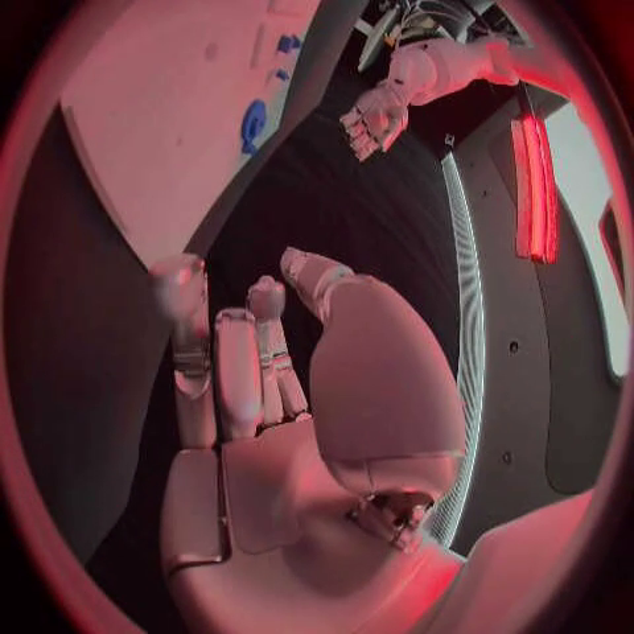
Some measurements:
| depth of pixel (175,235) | 7.4 in. |
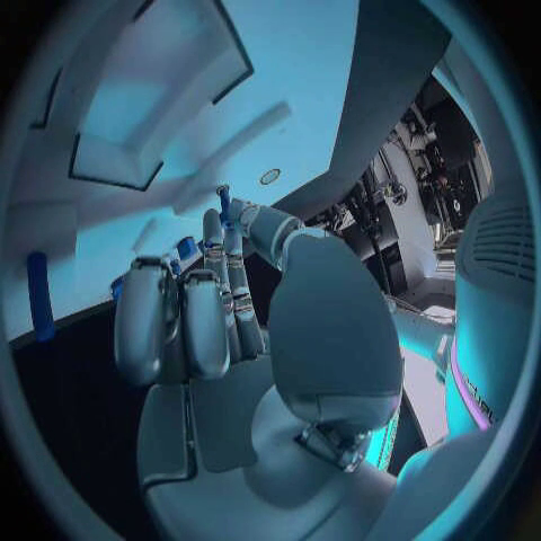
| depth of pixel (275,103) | 2.9 in. |
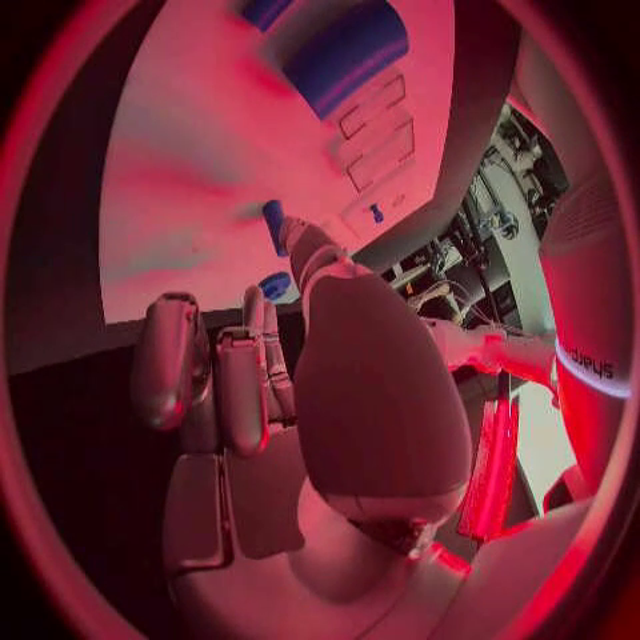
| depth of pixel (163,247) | 4.5 in. |
